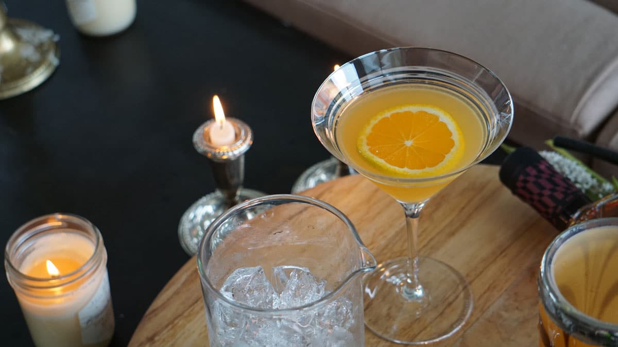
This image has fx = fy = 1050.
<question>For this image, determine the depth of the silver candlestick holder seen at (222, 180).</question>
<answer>84.3 cm</answer>
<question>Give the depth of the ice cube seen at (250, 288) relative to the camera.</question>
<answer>58.3 cm</answer>
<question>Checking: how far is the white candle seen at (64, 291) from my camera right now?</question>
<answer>69.0 cm</answer>
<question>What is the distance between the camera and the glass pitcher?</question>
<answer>60.2 cm</answer>
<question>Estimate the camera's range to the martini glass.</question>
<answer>63.7 cm</answer>
